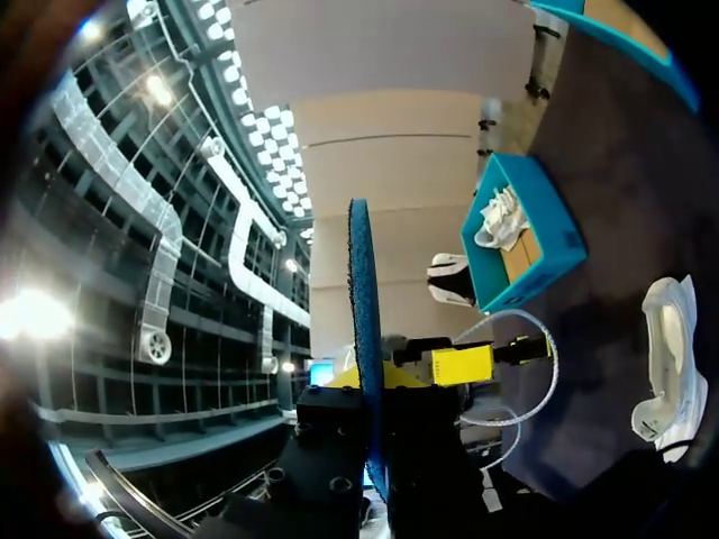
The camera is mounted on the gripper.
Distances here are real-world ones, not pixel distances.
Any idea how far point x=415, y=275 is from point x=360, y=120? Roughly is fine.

151cm.

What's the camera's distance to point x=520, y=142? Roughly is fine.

141cm.

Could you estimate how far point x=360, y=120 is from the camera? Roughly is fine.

176cm.

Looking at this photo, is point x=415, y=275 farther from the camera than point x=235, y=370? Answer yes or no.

No.

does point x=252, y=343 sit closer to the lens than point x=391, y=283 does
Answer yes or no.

No.

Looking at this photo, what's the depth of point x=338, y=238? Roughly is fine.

233cm.

